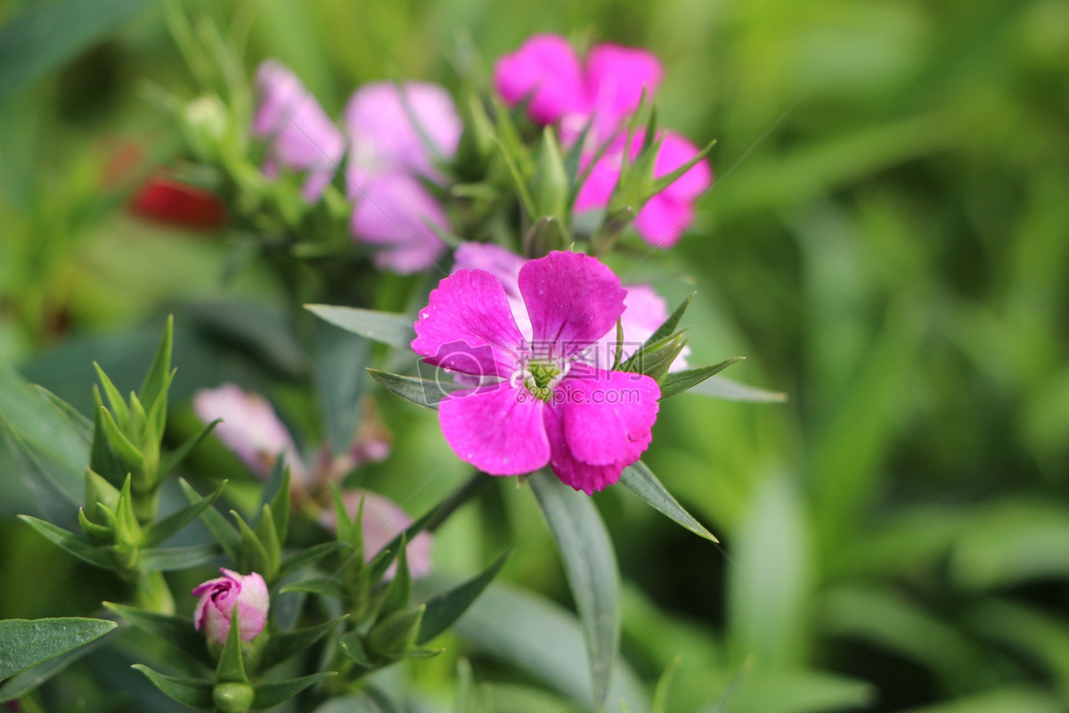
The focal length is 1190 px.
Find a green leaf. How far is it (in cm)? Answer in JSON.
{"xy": [338, 381], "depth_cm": 17.7}
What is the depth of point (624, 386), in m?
0.13
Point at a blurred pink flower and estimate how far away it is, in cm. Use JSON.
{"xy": [632, 303], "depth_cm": 15.2}
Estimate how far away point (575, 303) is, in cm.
13.8
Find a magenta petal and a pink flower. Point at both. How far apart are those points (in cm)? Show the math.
Magenta petal: at (469, 326), depth ≈ 13.9 cm
Pink flower: at (538, 372), depth ≈ 14.4 cm
Offset across the image ≈ 1.0 cm
Depth offset = 14.4 − 13.9 = 0.5 cm
Straight-line distance = √(offset across the image² + depth offset²) = √(1.0² + 0.5²) = 1.1 cm
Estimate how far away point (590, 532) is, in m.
0.15
